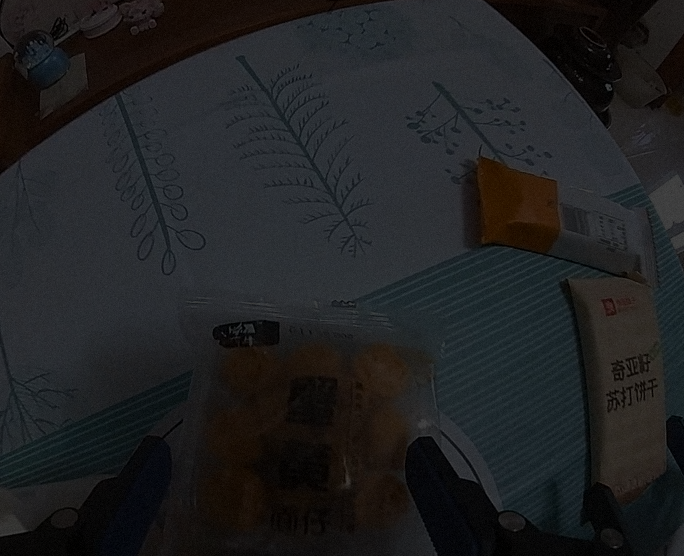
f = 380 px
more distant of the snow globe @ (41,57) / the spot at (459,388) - The snow globe @ (41,57)
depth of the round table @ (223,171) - 19.1 centimetres
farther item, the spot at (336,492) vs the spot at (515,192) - The spot at (515,192)
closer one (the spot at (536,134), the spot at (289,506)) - The spot at (289,506)
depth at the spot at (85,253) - 17.7 centimetres
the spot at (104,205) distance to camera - 18.5 centimetres
